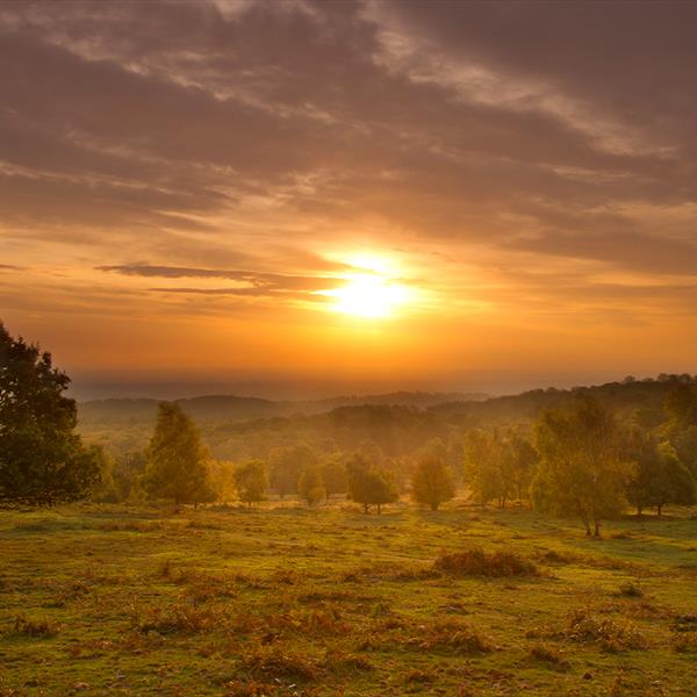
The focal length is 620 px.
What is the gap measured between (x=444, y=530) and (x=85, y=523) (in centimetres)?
3595

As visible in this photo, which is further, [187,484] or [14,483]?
[187,484]

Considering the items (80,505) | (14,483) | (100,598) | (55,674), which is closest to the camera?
(55,674)

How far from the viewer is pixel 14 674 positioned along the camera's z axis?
54.9 ft

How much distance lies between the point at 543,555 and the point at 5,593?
1363 inches

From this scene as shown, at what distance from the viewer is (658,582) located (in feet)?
117

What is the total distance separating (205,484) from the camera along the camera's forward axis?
73.9 m

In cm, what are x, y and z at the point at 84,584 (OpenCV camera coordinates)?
(-1170, 1046, 2723)

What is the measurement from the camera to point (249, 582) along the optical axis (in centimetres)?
2948

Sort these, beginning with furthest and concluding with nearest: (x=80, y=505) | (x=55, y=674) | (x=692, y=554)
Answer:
(x=80, y=505) > (x=692, y=554) > (x=55, y=674)

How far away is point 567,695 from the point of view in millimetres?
16172

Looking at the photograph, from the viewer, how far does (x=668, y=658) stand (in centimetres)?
1977

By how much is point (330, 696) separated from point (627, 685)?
8278 millimetres

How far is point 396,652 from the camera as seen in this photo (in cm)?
1972

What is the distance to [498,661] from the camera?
747 inches

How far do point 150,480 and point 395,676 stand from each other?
2340 inches

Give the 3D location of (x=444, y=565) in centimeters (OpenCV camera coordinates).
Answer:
(567, 1281, 3638)

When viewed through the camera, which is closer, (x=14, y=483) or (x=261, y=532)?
(x=14, y=483)

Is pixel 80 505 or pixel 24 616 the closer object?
pixel 24 616

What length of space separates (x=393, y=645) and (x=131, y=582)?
14.5m

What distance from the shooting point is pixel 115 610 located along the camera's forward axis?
76.8 feet

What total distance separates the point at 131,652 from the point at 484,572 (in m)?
22.7

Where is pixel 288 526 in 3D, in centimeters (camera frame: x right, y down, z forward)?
(-600, 1790, 6175)
